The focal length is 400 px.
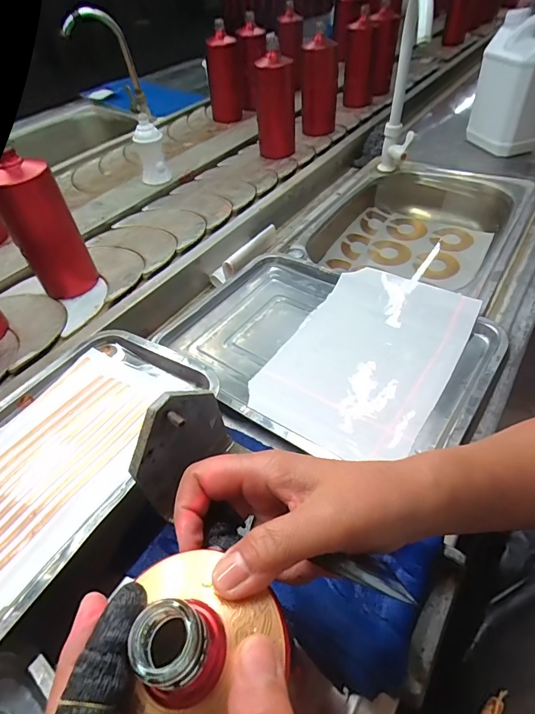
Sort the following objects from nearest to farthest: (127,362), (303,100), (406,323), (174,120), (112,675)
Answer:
(112,675) → (127,362) → (406,323) → (303,100) → (174,120)

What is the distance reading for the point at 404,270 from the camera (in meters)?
0.73

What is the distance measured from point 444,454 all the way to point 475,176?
0.79m

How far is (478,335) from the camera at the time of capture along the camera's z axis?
498 millimetres

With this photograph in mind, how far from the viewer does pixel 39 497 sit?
36.2cm

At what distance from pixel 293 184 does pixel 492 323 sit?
49.4cm

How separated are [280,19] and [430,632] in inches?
70.61

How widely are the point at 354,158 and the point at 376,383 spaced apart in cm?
72.1

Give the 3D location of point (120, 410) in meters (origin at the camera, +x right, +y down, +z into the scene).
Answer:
(-0.156, 0.057, 0.426)

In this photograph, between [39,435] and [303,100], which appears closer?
[39,435]

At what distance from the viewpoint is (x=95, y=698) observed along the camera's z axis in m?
0.14

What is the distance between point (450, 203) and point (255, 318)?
2.065ft

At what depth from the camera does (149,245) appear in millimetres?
700

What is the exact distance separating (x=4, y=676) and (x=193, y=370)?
0.28m

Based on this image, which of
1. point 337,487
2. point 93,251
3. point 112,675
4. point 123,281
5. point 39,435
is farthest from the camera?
point 93,251

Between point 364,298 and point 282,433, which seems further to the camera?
point 364,298

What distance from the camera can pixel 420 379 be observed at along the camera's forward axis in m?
0.47

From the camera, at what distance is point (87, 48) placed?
4.490 feet

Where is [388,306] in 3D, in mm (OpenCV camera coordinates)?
(166, -69, 549)

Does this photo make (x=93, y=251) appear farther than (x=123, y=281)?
Yes

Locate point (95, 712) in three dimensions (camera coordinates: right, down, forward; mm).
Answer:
(-58, 119, 134)

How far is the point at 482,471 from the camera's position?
235mm

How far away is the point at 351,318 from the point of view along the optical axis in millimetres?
542
